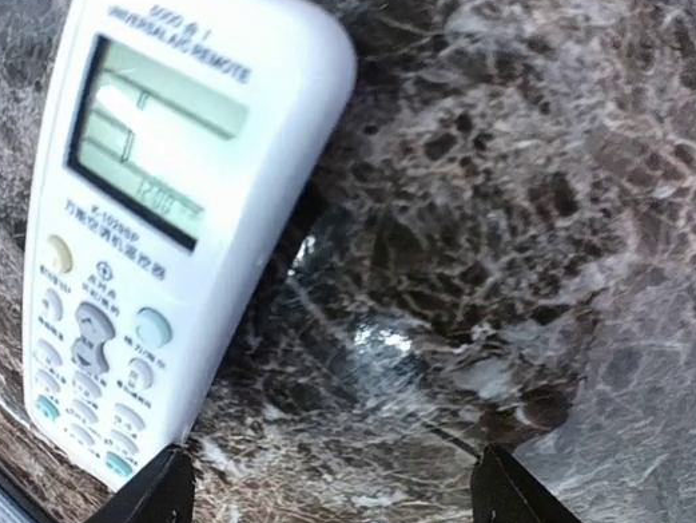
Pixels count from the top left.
**Camera frame question: should the TCP go up or down to point at the white remote control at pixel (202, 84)?**
up

**Find the left/right offset of the white remote control relative to the tips of the gripper. (Unit: mm) No need to be exact. Positive means left.**
18

